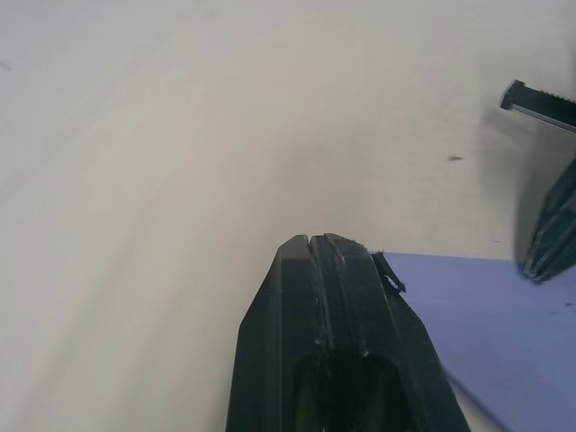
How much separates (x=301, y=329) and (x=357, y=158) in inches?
4.50

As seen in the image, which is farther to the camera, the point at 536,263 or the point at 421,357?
the point at 536,263

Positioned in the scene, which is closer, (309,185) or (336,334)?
(336,334)

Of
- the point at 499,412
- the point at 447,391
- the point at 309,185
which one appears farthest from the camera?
the point at 309,185

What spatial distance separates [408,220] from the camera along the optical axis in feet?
0.451

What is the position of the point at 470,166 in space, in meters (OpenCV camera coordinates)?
(0.079, -0.021, 0.152)

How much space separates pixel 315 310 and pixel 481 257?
86 millimetres

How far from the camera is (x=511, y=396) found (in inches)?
3.48

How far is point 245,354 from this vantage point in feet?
0.204

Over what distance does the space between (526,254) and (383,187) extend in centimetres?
5.6

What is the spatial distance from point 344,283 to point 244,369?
2.3 cm

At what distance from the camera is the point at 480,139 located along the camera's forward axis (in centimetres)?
16.1

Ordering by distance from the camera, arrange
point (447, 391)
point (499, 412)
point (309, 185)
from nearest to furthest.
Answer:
point (447, 391) < point (499, 412) < point (309, 185)

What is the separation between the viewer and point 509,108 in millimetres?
146

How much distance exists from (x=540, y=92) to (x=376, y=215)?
0.275 feet

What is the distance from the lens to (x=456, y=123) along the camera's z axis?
16.8 centimetres

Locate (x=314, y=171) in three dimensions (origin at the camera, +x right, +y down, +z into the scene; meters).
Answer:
(0.011, -0.019, 0.157)

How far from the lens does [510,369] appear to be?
3.64 inches

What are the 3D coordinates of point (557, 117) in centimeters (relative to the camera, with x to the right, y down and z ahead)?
(10.2, -3.7, 13.3)

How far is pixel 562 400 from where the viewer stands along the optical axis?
87 mm

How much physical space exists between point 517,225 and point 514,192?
19 mm

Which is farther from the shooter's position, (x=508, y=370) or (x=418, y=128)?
(x=418, y=128)

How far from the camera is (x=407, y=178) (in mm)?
151
